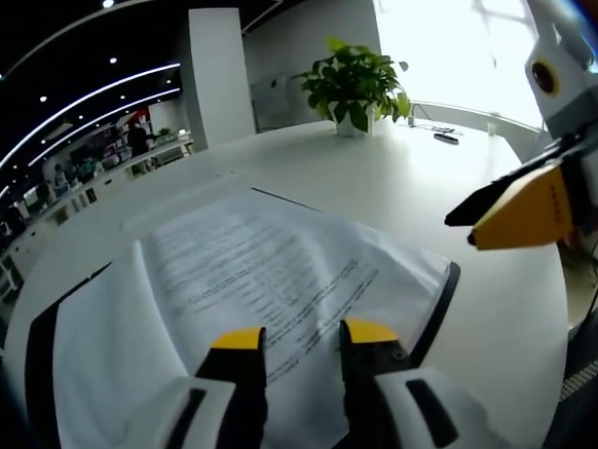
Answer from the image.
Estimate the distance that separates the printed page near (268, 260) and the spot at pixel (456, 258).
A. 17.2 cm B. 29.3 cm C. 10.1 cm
A.
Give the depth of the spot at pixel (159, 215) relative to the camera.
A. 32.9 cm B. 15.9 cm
A.
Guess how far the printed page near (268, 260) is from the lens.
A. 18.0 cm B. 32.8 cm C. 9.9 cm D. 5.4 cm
A.
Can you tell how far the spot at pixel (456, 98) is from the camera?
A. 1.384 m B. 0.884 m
A.
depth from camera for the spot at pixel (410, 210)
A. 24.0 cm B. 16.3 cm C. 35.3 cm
A.
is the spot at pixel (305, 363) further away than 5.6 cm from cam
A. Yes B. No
A.
